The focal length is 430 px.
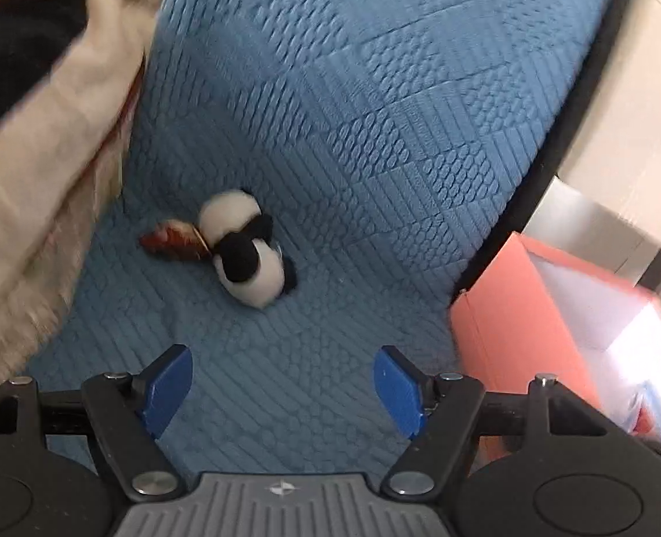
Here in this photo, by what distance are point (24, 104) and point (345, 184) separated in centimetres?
28.0

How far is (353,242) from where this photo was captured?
431mm

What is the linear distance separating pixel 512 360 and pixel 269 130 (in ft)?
0.959

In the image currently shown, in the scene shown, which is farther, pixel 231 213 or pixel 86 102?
pixel 231 213

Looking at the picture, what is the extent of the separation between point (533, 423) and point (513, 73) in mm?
342

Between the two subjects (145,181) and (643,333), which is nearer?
(145,181)

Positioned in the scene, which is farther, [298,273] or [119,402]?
[298,273]

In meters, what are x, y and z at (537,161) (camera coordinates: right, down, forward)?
(0.202, -0.100, 0.378)

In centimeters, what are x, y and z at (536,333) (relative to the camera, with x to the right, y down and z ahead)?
(17.6, 5.6, 33.7)

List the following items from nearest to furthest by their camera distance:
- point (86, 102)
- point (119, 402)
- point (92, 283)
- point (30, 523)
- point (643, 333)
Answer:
point (30, 523) → point (119, 402) → point (86, 102) → point (92, 283) → point (643, 333)

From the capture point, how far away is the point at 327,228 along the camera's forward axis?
42.3 cm

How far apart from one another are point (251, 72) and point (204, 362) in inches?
9.19

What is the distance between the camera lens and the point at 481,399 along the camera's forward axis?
95 millimetres

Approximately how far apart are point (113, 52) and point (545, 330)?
0.408 m

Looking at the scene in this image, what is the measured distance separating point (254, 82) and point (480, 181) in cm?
22.3

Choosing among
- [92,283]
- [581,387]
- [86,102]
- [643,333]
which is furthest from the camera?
[643,333]

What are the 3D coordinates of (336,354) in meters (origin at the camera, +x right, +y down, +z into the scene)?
(0.005, 0.072, 0.363)

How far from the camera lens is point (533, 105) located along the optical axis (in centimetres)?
34.3

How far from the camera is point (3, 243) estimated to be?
0.177 metres

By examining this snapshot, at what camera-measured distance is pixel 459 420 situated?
0.277 feet

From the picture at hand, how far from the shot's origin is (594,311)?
0.488 meters

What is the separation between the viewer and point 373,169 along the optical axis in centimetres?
38.9

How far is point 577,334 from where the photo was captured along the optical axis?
1.686 feet
